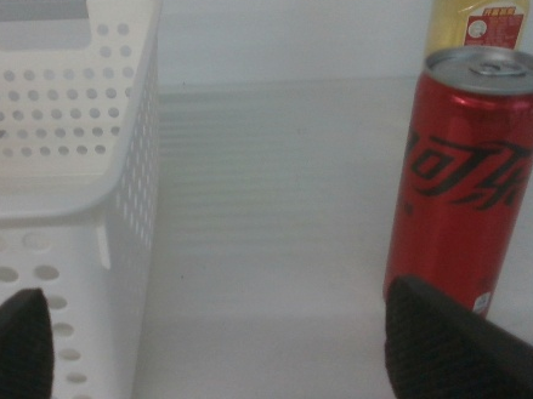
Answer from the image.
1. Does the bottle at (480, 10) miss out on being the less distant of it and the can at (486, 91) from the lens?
Yes
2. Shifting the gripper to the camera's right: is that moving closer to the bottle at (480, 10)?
Yes
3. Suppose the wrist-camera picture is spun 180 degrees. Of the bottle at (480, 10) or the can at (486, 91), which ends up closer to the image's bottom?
The bottle
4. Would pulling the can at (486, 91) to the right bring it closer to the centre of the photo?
No
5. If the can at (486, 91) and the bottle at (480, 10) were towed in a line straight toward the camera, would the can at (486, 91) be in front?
Yes
